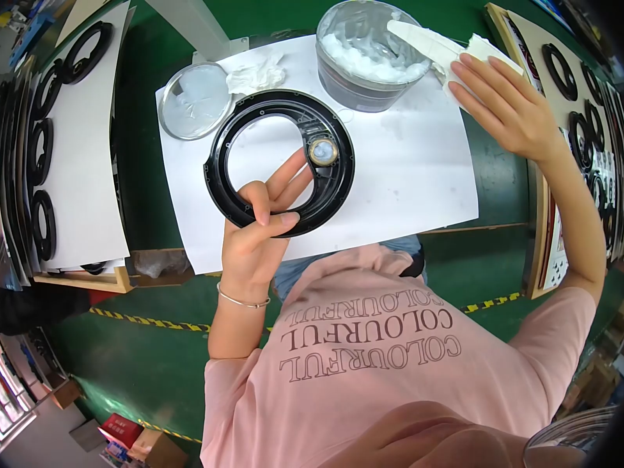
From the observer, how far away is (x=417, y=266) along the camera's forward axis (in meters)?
0.418

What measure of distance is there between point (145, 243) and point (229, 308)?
0.225m

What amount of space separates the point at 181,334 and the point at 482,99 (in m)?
1.599

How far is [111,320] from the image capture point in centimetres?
123.8

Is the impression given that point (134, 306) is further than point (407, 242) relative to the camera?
Yes

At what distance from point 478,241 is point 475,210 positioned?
108.9cm

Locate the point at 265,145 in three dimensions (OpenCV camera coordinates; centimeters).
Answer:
(-6.4, -12.3, 31.5)

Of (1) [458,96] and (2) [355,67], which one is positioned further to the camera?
(2) [355,67]

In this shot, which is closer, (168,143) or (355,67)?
(355,67)

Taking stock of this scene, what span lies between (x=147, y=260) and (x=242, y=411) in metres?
0.887

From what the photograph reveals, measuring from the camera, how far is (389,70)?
200 mm

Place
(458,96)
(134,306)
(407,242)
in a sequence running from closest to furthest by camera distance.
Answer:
1. (458,96)
2. (407,242)
3. (134,306)

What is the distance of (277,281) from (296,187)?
0.325 meters

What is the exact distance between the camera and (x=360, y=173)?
0.315 metres

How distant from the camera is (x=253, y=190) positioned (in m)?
0.205

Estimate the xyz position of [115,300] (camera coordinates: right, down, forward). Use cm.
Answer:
(-132.9, 46.3, 117.8)

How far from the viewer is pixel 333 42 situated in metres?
0.193

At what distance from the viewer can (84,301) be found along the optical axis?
2.345ft

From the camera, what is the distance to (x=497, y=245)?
111.7cm

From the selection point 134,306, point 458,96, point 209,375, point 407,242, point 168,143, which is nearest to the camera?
point 458,96

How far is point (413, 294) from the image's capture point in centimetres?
24.7

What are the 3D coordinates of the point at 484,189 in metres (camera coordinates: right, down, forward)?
(0.284, -0.072, 0.315)

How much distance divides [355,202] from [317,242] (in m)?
0.077
